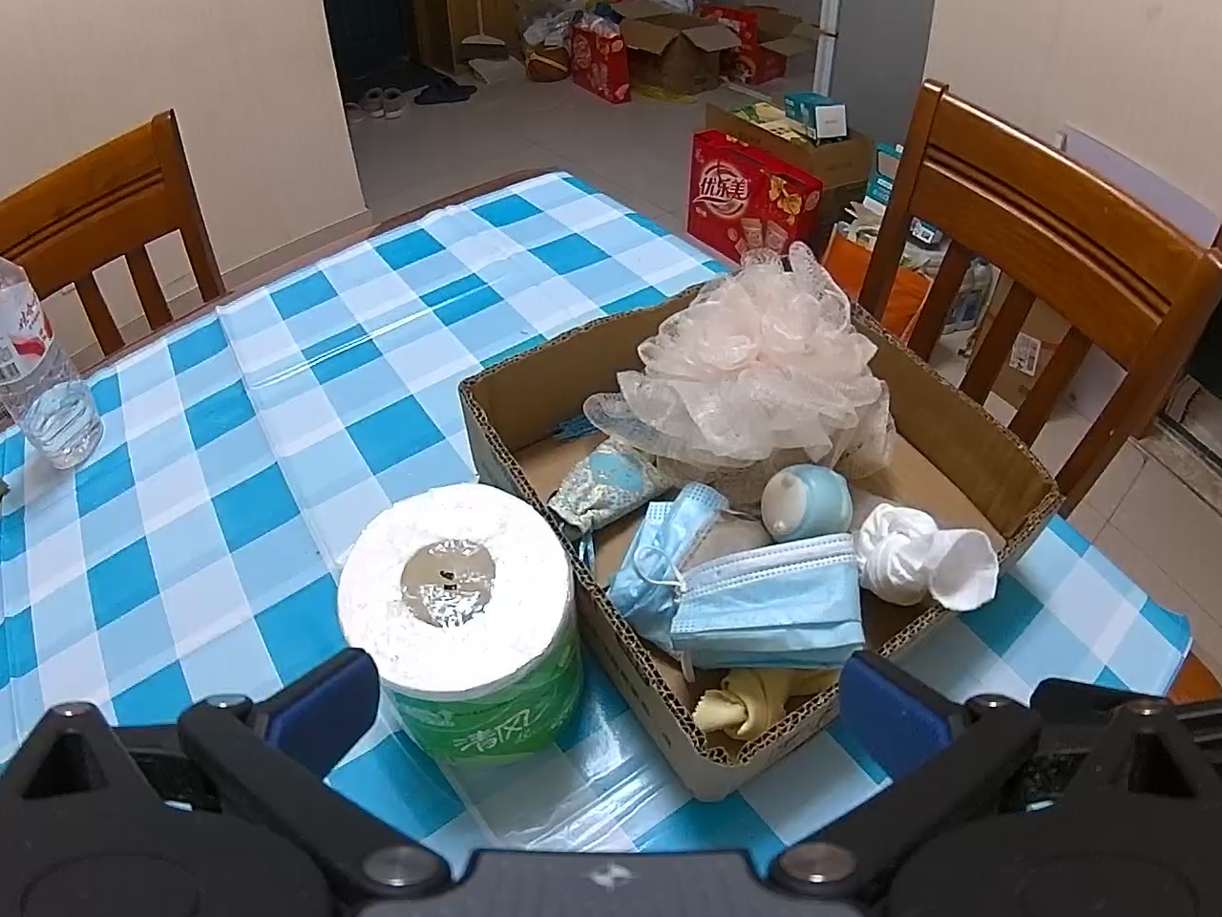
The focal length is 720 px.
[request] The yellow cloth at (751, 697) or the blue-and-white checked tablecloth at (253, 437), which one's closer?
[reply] the yellow cloth
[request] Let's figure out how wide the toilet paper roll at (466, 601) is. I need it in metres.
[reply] 0.091 m
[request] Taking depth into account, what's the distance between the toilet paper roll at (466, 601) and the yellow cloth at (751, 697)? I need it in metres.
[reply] 0.134 m
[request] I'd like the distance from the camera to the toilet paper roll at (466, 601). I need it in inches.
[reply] 10.7 in
